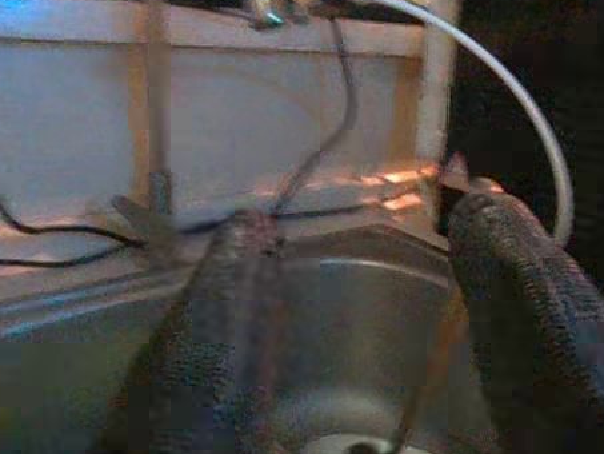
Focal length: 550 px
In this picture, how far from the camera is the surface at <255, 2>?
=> It's about 11.7 inches away.
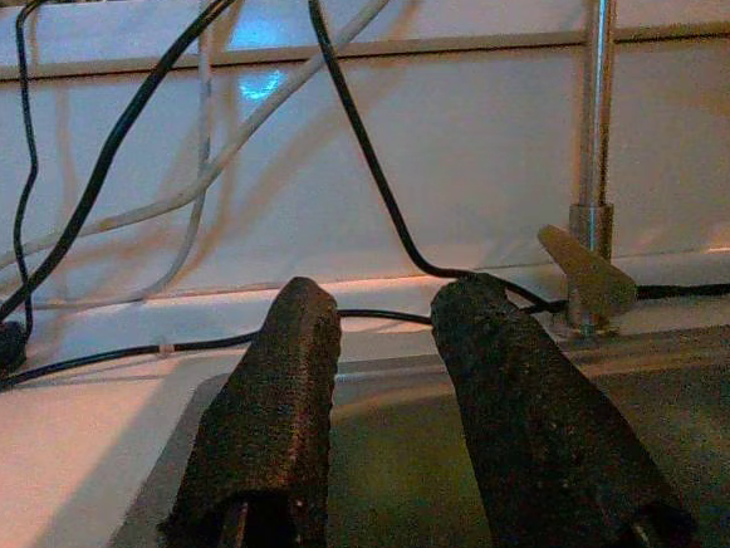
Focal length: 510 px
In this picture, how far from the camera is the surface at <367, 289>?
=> It's about 14.3 inches away.
